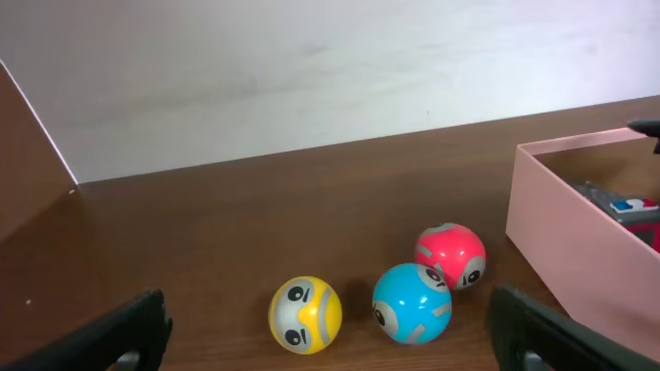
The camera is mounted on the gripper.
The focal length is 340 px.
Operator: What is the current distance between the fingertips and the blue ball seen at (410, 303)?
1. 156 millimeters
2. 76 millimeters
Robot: 1
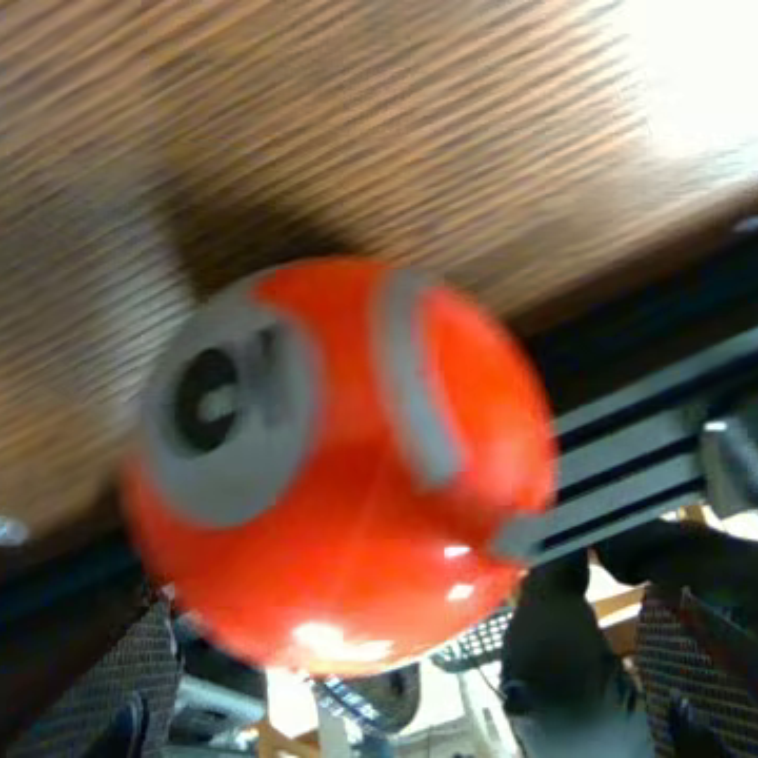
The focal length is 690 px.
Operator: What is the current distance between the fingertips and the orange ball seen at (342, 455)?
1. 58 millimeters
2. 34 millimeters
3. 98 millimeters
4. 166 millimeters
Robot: 2
